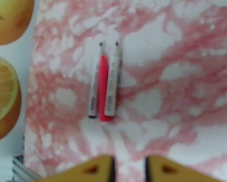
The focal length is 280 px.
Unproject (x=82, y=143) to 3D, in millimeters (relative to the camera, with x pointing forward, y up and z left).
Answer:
(522, -103, 60)

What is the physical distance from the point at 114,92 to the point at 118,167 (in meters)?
0.128

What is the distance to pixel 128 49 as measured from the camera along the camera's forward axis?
0.447m

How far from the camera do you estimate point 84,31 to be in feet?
1.800

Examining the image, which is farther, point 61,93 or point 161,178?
point 61,93

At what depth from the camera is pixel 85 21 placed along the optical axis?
0.549m

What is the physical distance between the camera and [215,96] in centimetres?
32.3

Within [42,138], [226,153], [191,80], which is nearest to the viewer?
[226,153]

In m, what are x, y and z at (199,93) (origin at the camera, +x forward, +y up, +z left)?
(0.340, -0.005, -0.110)

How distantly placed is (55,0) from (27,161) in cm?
44.4

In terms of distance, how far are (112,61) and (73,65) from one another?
0.468ft

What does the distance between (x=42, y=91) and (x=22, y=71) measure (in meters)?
0.192

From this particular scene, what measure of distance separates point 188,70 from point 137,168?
0.172 meters

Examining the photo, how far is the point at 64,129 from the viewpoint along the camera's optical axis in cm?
57.5

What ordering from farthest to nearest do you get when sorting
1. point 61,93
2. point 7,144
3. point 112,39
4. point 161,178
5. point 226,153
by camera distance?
point 7,144 → point 61,93 → point 112,39 → point 226,153 → point 161,178

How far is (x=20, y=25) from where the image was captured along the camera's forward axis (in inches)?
31.33

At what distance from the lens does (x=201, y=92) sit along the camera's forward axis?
0.338m

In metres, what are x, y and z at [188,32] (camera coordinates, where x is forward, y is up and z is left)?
(0.358, 0.078, -0.103)

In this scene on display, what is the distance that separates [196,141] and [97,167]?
28.0cm

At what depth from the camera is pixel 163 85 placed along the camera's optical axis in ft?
1.268

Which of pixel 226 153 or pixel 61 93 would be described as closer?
pixel 226 153

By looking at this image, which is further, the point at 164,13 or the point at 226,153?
the point at 164,13

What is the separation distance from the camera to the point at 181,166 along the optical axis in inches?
3.28
